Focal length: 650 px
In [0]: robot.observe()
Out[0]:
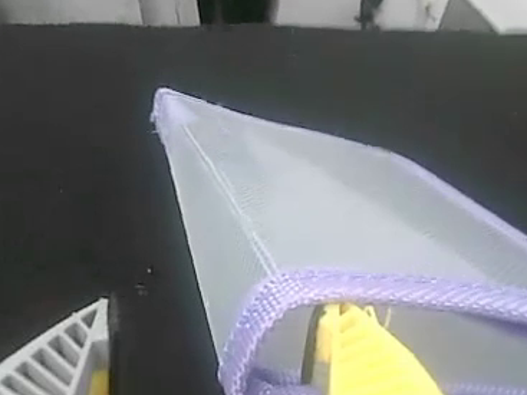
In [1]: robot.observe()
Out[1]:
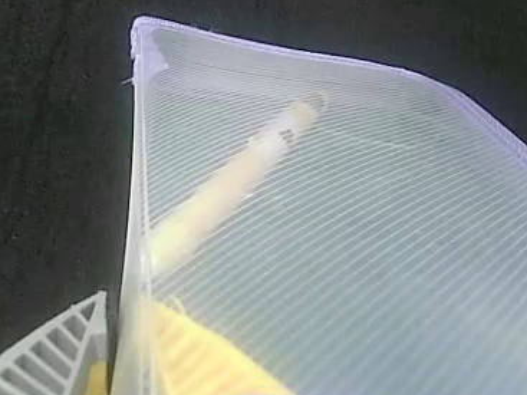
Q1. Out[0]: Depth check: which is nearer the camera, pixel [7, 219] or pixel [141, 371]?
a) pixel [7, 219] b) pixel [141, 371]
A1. b

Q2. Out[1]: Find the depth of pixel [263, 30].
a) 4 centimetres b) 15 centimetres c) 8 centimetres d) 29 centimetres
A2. d

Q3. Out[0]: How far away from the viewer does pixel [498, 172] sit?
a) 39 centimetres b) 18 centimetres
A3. a

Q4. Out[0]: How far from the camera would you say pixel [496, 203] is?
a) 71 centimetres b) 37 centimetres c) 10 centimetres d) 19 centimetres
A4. b

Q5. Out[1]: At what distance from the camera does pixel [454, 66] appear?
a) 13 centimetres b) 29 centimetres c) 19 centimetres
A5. b

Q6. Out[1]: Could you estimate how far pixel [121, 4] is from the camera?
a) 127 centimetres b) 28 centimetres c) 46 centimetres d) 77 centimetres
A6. b

